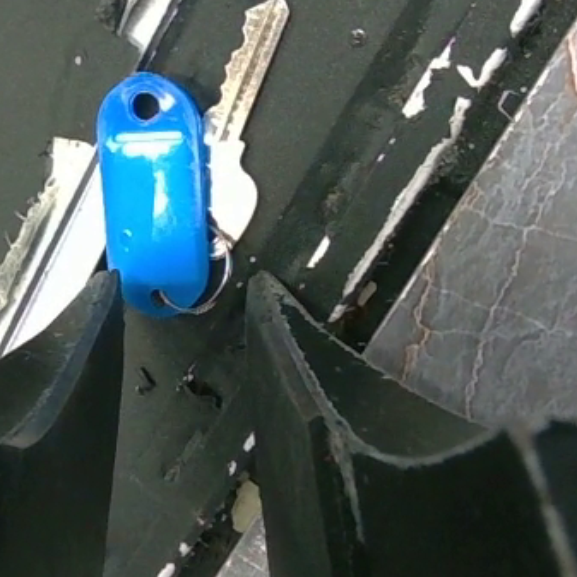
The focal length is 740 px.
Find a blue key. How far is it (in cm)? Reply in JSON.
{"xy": [151, 149], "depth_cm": 14.2}
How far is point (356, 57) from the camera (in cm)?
13.9
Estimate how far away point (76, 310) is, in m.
0.120
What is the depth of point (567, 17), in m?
0.127
